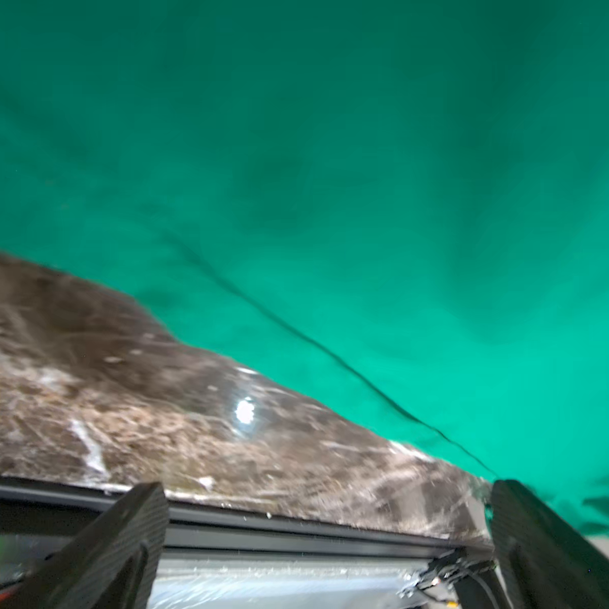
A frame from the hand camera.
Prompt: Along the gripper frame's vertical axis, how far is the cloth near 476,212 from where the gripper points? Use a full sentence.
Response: The up/down move of the end effector in its own frame that lines it up with the cloth near 476,212 is 6.9 centimetres up.

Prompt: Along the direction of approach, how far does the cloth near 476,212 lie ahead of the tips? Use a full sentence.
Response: The forward offset of the cloth near 476,212 from the gripper's fingertips along the approach axis is 2.3 centimetres.

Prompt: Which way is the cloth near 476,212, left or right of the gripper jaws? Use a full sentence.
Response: To grasp the cloth near 476,212, the jaws have to slide right.

